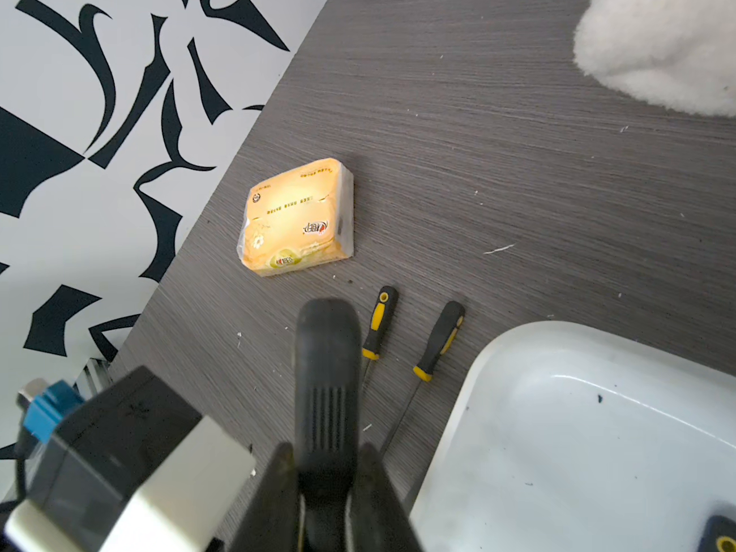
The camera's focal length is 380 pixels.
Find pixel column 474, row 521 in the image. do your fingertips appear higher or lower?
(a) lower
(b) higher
b

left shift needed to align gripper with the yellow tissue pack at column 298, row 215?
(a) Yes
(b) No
a

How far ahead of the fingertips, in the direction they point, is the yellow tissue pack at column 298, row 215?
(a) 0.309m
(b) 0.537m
a

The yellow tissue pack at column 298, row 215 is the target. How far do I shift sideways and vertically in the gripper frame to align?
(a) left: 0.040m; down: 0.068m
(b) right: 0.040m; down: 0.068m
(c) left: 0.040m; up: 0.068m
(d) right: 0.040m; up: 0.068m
a

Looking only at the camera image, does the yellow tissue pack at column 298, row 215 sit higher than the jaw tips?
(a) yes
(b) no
a

